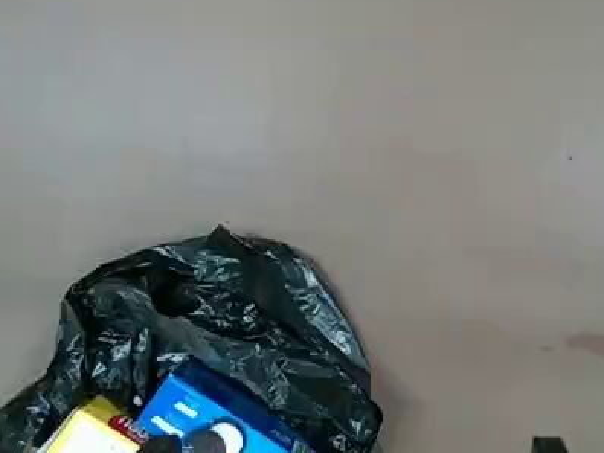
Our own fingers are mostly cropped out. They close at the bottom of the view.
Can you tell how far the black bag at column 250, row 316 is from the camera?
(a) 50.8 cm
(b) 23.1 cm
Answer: a
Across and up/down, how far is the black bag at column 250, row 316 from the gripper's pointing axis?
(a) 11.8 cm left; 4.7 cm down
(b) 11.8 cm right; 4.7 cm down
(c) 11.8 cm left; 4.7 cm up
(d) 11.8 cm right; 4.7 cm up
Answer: a
